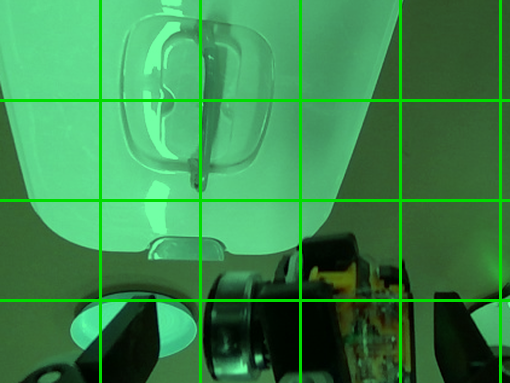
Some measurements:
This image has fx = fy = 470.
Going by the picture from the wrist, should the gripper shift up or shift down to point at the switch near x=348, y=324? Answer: down
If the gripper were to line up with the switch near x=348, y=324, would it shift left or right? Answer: right
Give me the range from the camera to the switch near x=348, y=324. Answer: about 20.0 centimeters
